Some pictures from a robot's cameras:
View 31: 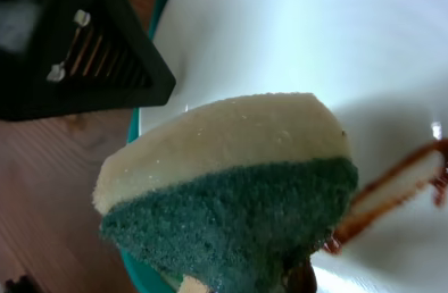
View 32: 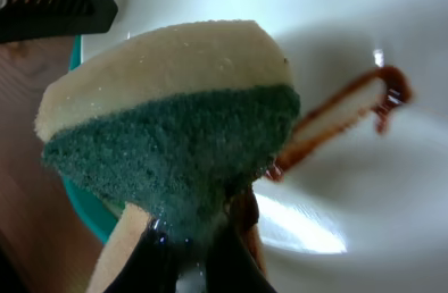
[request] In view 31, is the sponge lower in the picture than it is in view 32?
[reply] yes
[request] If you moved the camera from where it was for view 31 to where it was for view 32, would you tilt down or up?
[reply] down
